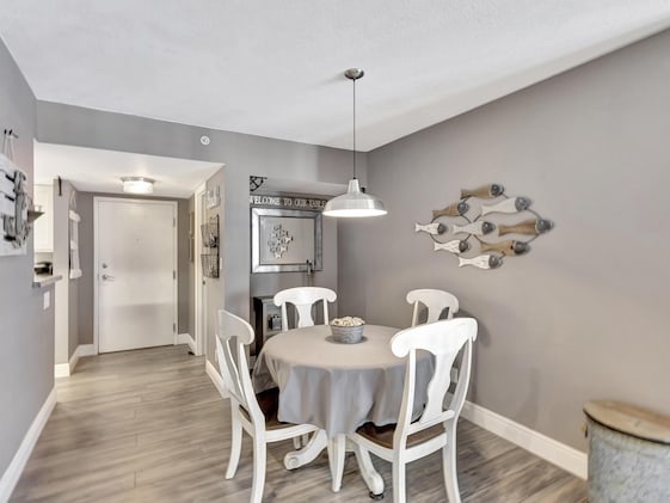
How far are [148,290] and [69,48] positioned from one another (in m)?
3.55

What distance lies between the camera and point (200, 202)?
4.36 meters

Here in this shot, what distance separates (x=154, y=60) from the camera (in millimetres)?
2030

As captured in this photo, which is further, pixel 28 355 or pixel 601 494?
pixel 28 355

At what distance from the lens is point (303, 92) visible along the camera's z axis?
250cm

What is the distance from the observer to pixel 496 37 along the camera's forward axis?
1.89 m

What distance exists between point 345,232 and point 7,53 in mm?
3299

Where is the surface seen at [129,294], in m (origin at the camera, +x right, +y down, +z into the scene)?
(-2.73, 0.57, 4.75)

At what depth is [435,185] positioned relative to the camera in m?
3.22

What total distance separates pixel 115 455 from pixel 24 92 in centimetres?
240

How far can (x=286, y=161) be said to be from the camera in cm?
355

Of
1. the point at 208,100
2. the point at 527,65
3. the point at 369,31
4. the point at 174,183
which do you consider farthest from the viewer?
the point at 174,183

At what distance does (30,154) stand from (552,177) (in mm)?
3483

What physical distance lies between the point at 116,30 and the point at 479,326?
2938mm

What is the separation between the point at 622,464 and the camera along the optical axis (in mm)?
1766

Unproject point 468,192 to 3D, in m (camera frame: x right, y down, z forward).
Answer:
(1.05, -0.46, 2.89)

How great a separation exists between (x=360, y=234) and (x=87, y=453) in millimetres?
3078

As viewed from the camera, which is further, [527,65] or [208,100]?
[208,100]

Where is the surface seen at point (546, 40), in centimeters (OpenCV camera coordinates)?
(110, -110, 193)

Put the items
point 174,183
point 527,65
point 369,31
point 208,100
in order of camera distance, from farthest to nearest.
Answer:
point 174,183 → point 208,100 → point 527,65 → point 369,31

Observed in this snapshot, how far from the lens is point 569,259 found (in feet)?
7.49

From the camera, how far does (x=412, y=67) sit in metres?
2.19
